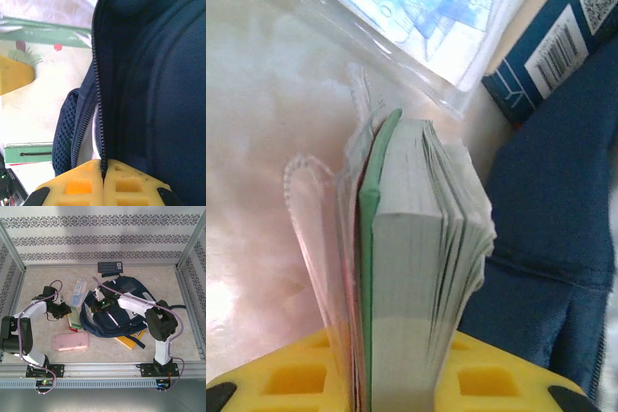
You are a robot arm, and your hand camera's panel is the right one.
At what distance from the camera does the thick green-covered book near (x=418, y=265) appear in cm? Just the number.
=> 5.1
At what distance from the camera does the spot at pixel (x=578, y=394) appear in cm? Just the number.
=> 6.2
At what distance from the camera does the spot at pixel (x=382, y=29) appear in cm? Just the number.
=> 12.5
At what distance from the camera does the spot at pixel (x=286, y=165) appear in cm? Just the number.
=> 12.0
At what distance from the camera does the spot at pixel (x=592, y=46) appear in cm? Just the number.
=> 18.0
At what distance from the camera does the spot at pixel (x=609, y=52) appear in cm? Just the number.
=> 17.0
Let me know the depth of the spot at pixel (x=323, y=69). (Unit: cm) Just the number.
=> 11.8
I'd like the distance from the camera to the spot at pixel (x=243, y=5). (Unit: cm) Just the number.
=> 9.9
